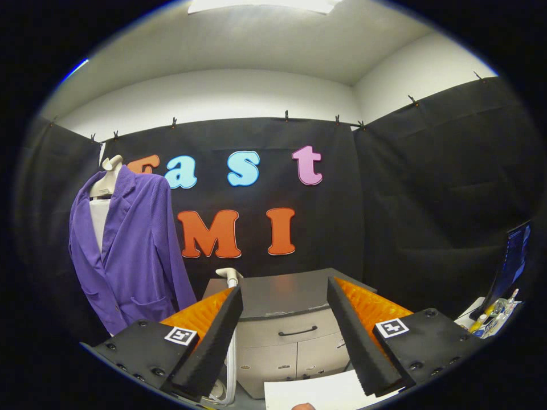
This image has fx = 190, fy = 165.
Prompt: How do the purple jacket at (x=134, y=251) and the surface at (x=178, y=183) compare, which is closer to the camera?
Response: purple jacket at (x=134, y=251)

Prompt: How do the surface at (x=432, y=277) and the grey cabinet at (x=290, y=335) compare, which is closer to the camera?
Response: grey cabinet at (x=290, y=335)

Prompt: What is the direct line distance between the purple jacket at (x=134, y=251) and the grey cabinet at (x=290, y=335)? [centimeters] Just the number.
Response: 53.6

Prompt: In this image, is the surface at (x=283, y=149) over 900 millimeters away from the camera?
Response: yes

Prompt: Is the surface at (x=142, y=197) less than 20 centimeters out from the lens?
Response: no

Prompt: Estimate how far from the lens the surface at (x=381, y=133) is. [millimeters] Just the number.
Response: 1070

